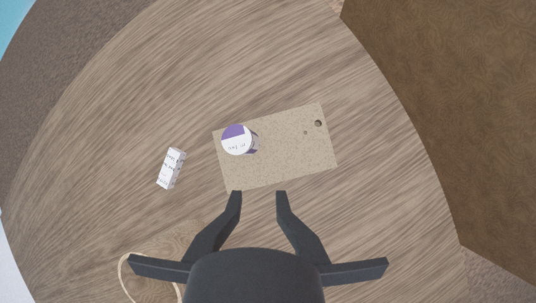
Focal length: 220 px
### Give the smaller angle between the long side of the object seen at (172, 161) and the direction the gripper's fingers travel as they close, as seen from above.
Roughly 65°.

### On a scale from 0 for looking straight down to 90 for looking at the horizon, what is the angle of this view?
Roughly 6°.

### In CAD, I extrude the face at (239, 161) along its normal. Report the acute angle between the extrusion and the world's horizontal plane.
Roughly 90°.

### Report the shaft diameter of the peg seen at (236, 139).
Roughly 0.029m.

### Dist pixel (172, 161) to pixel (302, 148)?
Roughly 0.179m.

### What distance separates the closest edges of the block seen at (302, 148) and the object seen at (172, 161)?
Roughly 0.060m.

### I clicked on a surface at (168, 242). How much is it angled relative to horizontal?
Roughly 89°.

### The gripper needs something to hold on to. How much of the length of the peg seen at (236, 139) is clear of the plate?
Roughly 0.055m.

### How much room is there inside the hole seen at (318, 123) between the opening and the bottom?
Roughly 0.016m.

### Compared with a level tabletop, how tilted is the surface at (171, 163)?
Roughly 1°.

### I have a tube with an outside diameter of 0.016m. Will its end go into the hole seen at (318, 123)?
No.

